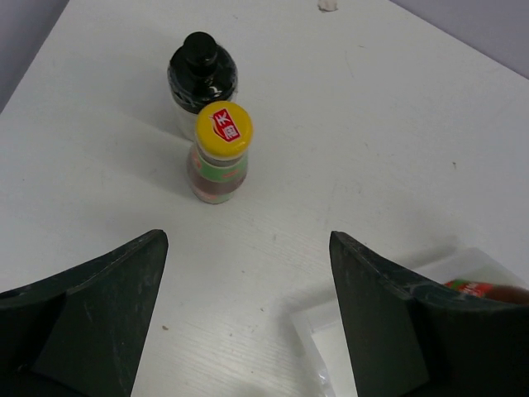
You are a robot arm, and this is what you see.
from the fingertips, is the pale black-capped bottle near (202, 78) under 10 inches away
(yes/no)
yes
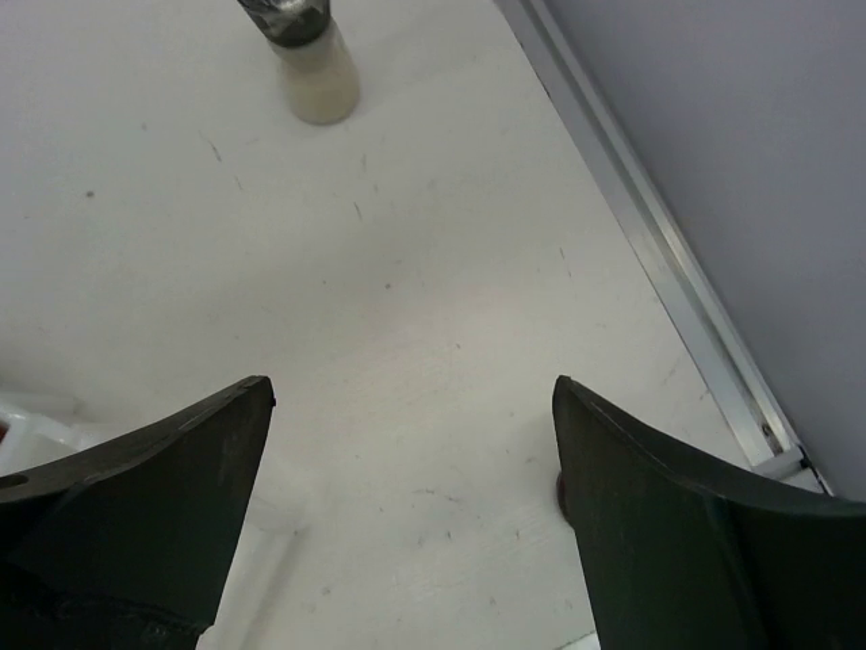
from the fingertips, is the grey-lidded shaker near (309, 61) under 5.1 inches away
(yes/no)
no
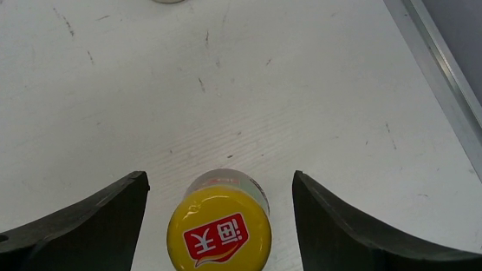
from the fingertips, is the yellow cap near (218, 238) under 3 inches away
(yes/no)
yes
